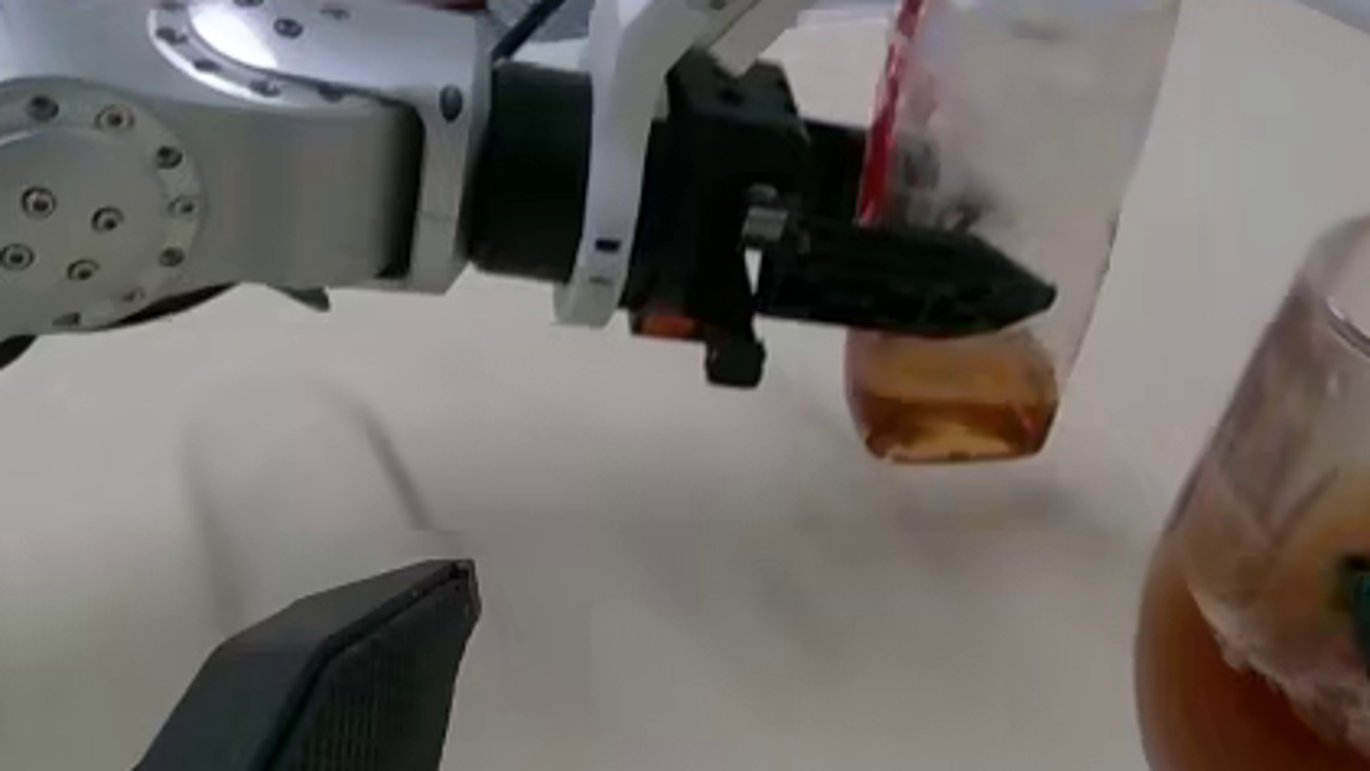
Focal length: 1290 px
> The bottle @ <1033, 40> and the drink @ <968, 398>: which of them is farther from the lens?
drink
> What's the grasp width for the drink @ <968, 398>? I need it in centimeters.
5.9
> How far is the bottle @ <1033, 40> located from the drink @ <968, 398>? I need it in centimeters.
10.7
